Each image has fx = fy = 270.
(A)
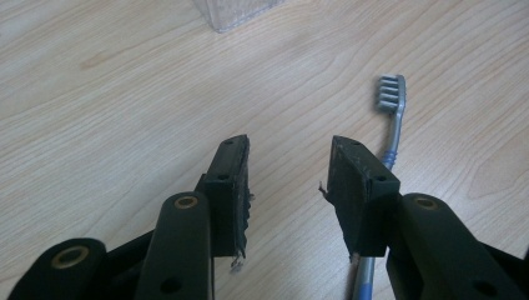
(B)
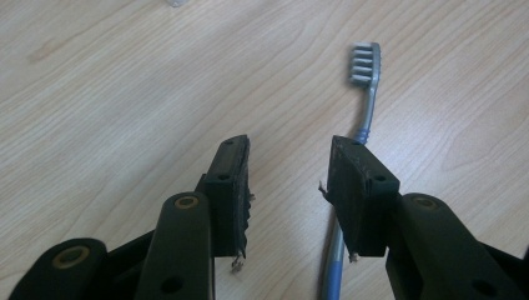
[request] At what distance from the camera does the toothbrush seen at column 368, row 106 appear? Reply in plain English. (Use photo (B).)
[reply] It's roughly 16.8 cm from the lens.
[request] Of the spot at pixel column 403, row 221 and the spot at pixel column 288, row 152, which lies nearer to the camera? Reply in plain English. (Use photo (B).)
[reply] The spot at pixel column 403, row 221 is in front.
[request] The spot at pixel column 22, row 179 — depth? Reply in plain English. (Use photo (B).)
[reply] That's 16.6 cm.
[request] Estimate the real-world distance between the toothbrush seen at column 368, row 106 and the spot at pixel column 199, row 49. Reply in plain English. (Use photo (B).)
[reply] Looks like 11.4 cm.
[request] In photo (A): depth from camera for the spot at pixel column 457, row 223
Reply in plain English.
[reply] Estimated at 6.3 cm.
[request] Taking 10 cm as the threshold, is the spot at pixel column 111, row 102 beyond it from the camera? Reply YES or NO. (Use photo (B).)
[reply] YES
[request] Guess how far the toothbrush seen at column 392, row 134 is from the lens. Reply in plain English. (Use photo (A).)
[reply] Its depth is about 17.7 cm.
